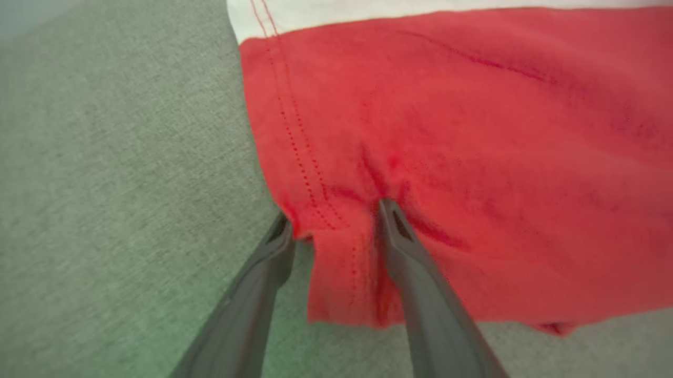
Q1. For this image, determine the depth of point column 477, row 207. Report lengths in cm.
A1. approximately 10.7 centimetres

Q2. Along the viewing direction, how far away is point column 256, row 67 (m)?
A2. approximately 0.116 metres

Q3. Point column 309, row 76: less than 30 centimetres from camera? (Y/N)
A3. Y

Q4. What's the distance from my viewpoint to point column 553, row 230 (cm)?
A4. approximately 10.7 centimetres

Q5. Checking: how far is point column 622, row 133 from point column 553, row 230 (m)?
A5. approximately 0.073 metres

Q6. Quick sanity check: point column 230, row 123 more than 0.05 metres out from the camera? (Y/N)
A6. Y

